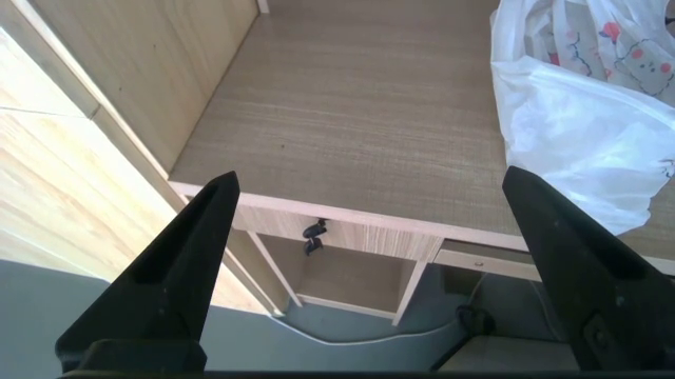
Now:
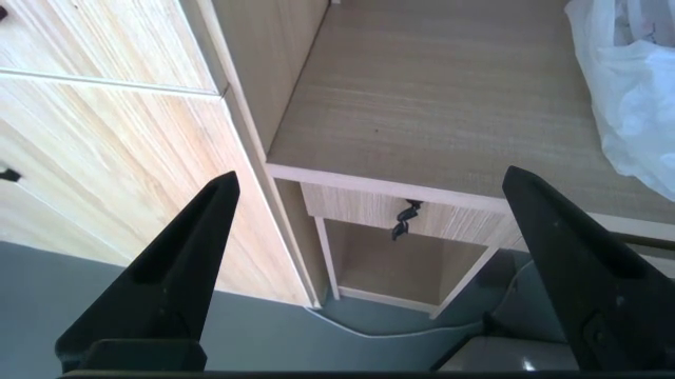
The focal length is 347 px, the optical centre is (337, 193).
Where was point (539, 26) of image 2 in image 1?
[465, 36]
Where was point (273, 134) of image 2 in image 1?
[179, 150]
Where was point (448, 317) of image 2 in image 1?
[408, 324]
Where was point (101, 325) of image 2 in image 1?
on the gripper
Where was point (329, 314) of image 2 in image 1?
[292, 322]
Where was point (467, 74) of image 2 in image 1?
[384, 86]
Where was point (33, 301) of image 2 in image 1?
out of view
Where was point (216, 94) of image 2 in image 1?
[83, 116]
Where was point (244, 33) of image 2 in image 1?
[112, 54]
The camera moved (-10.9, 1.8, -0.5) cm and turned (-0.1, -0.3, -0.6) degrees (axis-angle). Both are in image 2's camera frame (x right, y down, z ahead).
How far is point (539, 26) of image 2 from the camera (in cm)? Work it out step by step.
Same point in image 1: (465, 36)
Lens distortion: small
With the camera's turn undone = (465, 36) rotated by (0.1, 0.3, 0.6) degrees = (469, 36)
Shift in x = 469 - 539 = -70 px
Pixels from centre = 469 - 337 = 132 px
Depth = (focal length × move right - pixels from centre × move ahead) / shift = (347 × (-10.9) - 132 × (-0.5)) / (-70) = (-3782.3 - (-66)) / (-70) = -3716.3 / (-70) = 53.1 cm
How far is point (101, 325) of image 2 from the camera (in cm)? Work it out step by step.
Same point in image 1: it moves with the camera, so can't triangulate
Depth ≈ 7.0 cm
